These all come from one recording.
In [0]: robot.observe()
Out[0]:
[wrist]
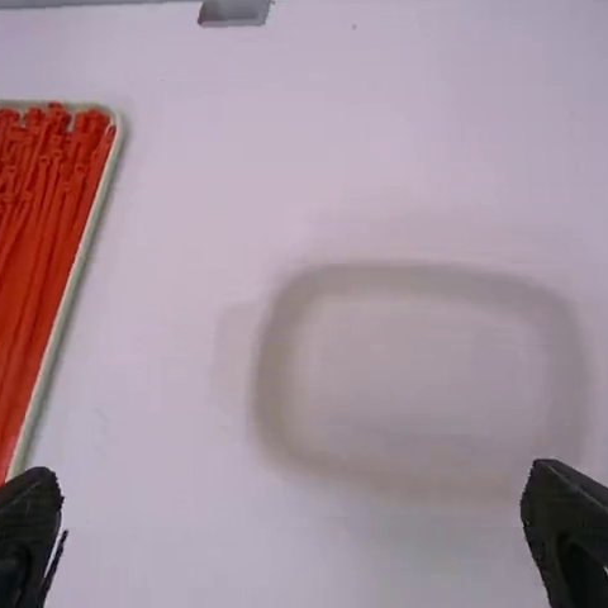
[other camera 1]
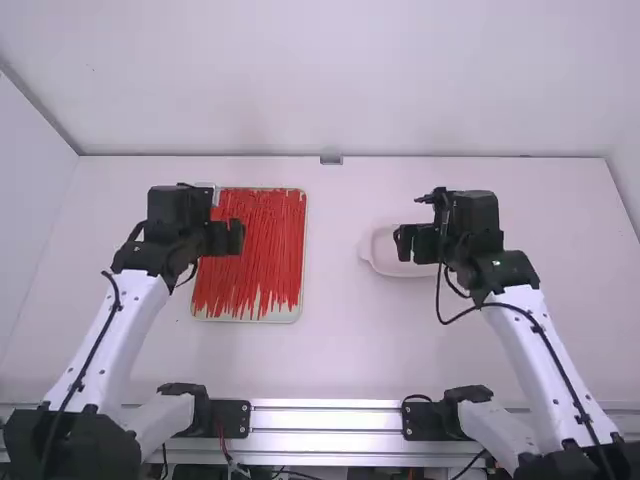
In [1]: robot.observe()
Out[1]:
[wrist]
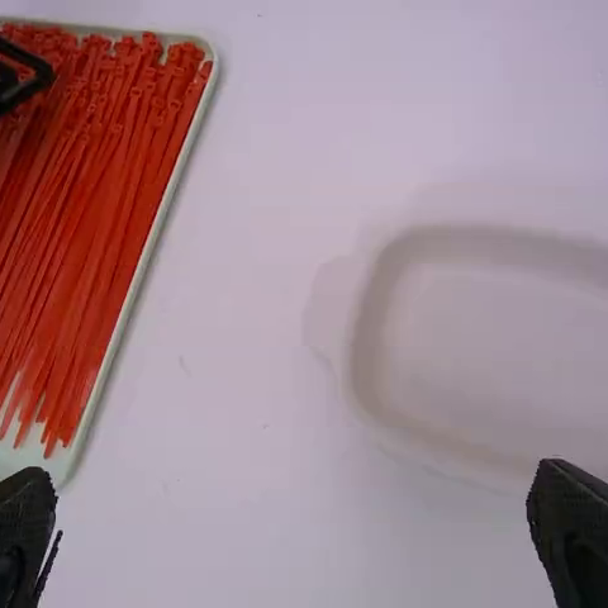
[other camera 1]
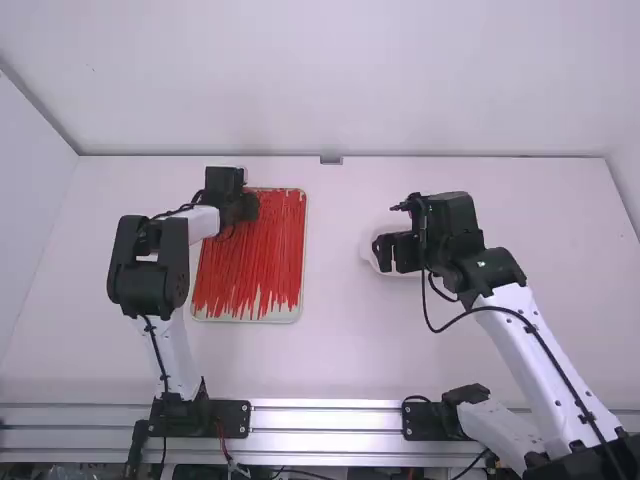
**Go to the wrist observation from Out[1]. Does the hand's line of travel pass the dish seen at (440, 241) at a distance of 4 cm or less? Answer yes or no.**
No

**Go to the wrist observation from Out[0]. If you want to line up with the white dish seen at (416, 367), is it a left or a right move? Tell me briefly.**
Right, that's it.

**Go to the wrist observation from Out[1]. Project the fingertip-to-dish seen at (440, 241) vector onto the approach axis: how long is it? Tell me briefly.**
22.2 cm ahead.

